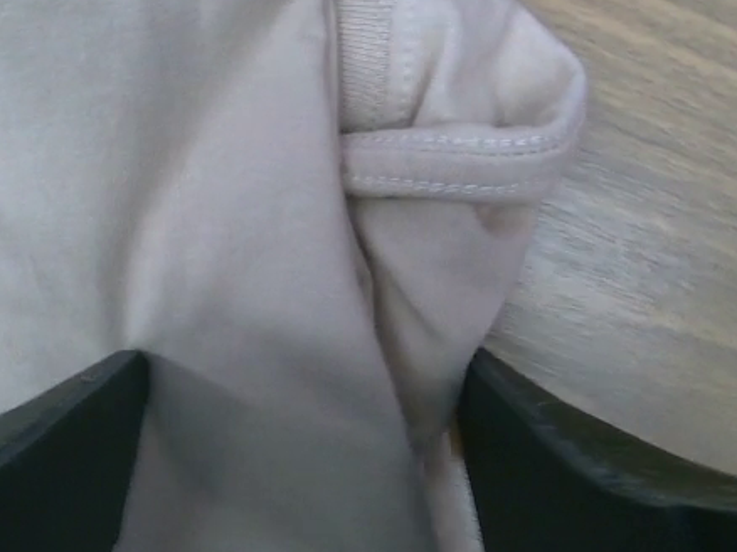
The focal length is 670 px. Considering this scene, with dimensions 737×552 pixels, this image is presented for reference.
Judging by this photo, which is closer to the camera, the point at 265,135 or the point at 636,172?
the point at 265,135

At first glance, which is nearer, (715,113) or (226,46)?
(226,46)

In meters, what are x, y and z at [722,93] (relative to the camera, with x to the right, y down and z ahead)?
(0.074, -0.038, 0.145)

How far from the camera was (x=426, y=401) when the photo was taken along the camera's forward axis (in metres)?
0.133

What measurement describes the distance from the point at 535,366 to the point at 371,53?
3.10 inches

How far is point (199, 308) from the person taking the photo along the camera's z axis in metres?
0.128

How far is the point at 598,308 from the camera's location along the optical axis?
0.500 ft

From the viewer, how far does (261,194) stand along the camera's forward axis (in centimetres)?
12.2

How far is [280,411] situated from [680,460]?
70 millimetres

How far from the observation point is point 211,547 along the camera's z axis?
5.37 inches

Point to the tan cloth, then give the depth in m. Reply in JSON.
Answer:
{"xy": [115, 170], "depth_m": 0.125}

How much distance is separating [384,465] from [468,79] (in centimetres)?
7.4

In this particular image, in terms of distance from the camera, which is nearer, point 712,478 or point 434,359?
point 712,478

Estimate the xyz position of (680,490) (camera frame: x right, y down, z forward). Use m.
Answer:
(0.033, 0.023, 0.072)

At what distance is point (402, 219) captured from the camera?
0.127m

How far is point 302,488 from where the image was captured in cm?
13.1

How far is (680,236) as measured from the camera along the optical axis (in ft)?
0.491
